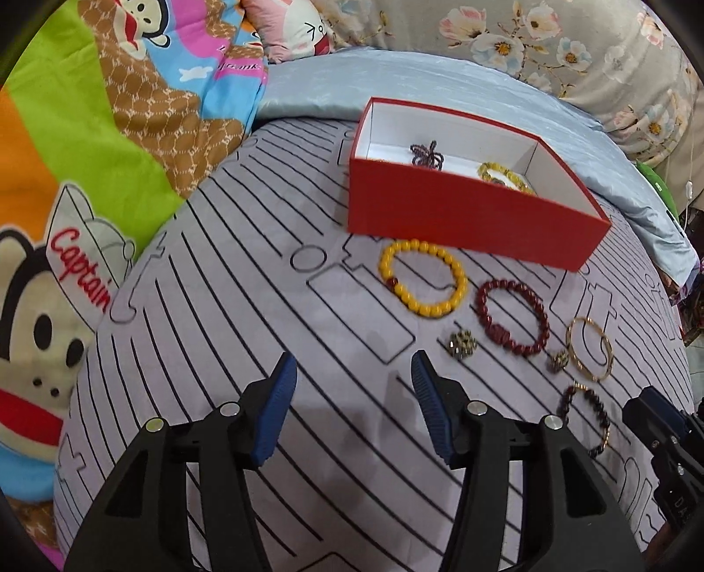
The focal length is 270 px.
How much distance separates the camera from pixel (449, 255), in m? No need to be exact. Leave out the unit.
0.19
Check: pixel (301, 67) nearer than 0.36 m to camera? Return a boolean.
False
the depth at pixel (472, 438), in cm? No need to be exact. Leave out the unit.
6
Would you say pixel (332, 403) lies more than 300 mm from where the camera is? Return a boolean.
False
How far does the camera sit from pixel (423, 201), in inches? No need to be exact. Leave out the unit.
7
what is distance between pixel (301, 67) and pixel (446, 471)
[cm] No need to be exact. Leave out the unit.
78
